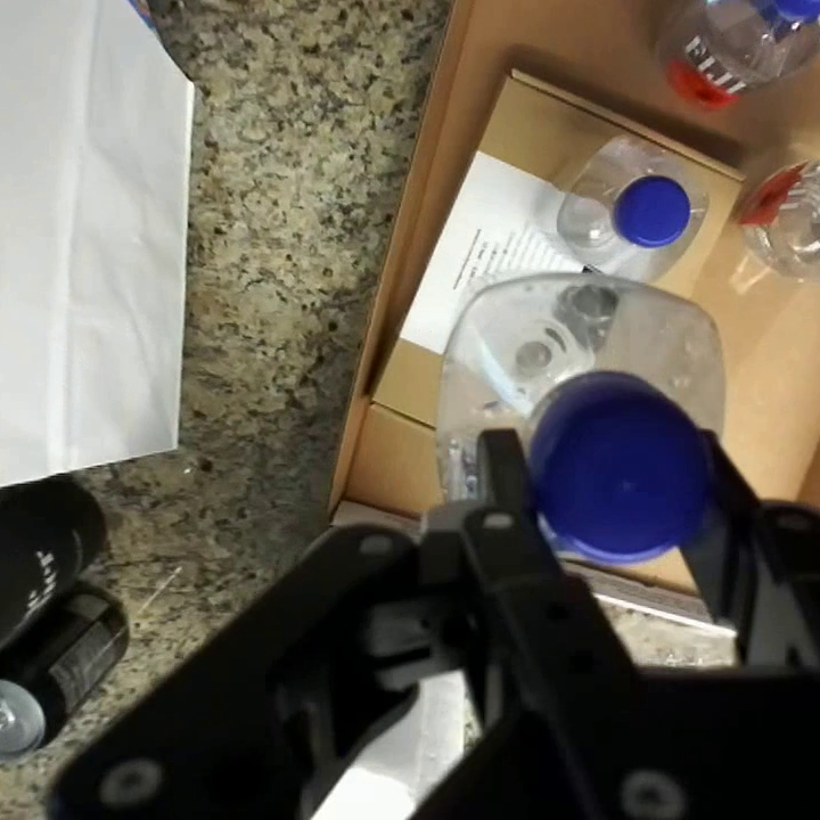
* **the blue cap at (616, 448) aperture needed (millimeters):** 32
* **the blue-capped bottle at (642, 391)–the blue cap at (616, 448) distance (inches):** 0.6
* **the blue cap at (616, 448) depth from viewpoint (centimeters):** 14.8
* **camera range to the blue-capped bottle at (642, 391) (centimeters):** 15.6
